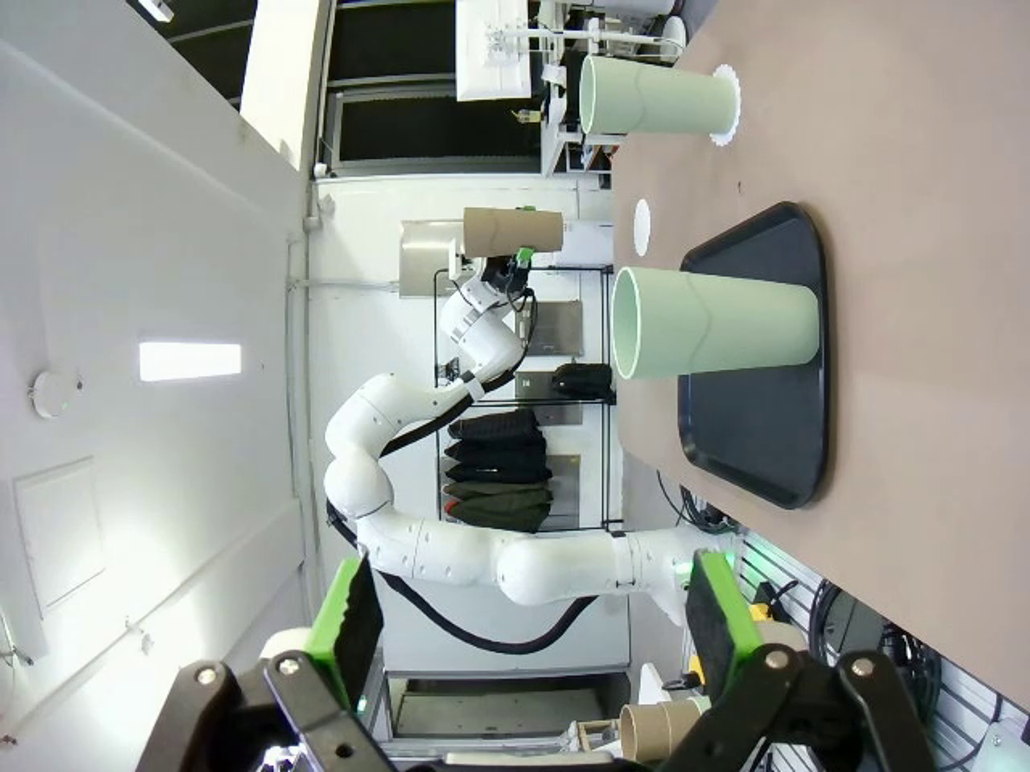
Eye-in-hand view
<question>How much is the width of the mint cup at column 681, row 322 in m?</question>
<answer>0.072 m</answer>
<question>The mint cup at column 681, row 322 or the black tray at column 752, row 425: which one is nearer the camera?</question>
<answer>the mint cup</answer>
